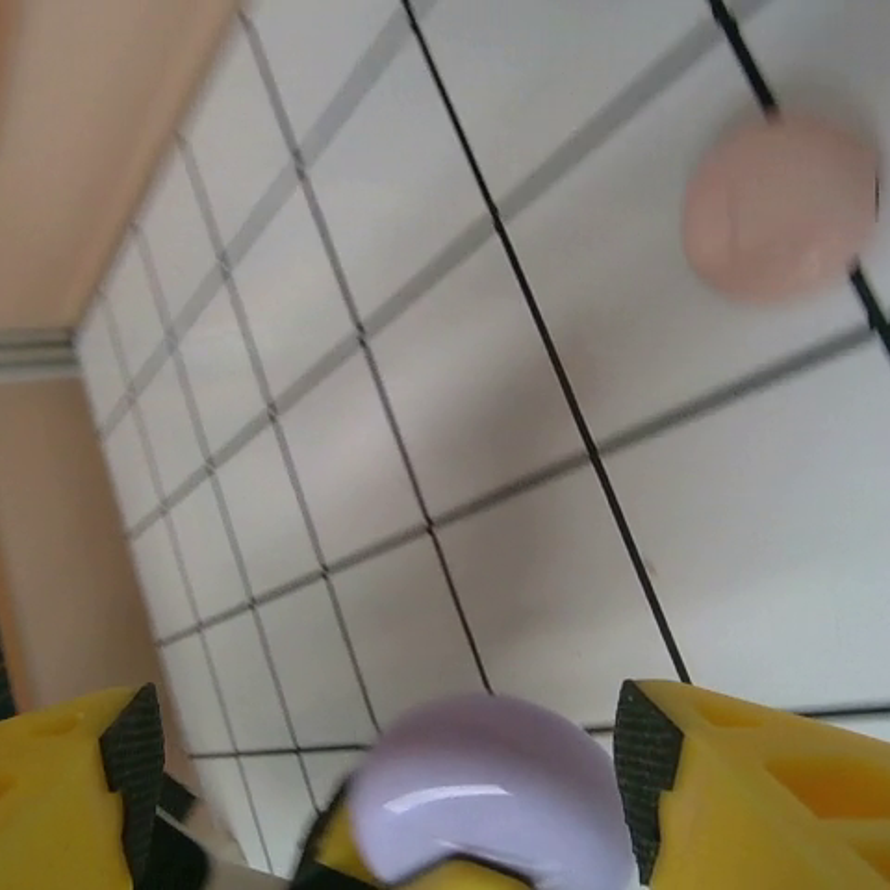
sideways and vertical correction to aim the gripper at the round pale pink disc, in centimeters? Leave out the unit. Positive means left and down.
(-10.5, -4.6)

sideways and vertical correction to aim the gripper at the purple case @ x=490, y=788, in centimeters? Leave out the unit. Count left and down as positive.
(-1.7, +2.5)

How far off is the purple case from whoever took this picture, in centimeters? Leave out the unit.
11.4

